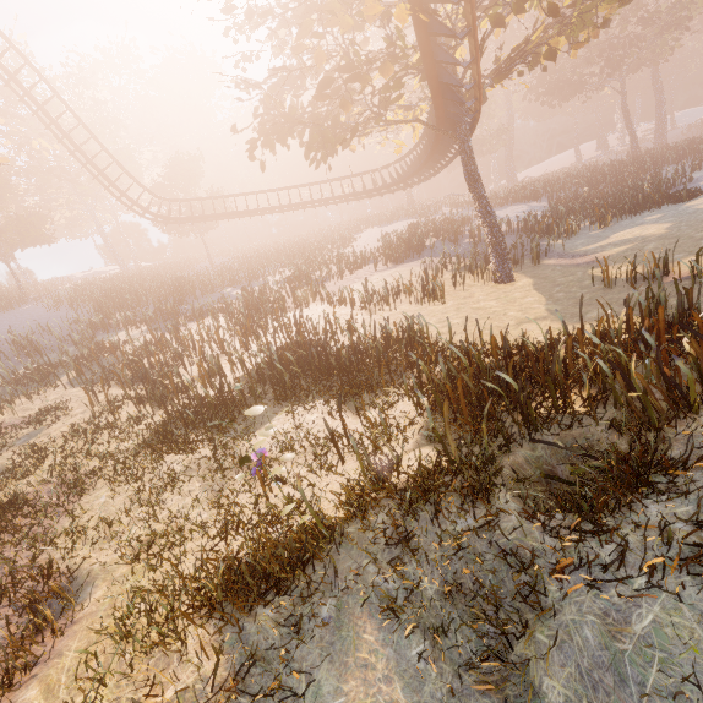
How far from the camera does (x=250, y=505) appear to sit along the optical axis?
7.71m

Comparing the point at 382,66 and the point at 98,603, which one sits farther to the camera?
the point at 382,66

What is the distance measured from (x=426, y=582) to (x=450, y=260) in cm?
1892

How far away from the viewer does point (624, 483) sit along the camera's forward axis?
4901 millimetres

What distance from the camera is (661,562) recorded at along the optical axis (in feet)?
13.8

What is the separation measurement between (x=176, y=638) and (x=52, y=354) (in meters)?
20.9

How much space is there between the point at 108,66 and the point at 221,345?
67.2m

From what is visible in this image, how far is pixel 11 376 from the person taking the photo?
18.1 meters

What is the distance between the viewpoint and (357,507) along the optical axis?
6029mm

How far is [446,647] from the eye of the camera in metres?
4.46

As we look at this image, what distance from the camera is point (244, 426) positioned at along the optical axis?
10.5 meters

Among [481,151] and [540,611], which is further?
[481,151]

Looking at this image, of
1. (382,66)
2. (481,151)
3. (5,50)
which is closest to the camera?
(382,66)

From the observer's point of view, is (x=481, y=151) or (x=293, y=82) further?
(x=481, y=151)

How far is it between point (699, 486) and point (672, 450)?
0.75 m

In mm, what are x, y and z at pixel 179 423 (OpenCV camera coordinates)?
(-5037, 2112, 11202)

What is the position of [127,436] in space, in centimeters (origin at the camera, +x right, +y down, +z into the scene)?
(-634, 243, 1080)

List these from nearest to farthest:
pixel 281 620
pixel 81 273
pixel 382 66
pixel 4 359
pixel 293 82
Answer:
1. pixel 281 620
2. pixel 382 66
3. pixel 293 82
4. pixel 4 359
5. pixel 81 273

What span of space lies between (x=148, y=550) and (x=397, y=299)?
44.2 feet

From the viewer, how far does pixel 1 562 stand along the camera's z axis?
6.89 m

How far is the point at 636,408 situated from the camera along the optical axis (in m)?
6.24

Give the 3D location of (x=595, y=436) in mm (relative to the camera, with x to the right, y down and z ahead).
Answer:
(4039, 1425, 6585)

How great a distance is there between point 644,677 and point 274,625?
12.9ft
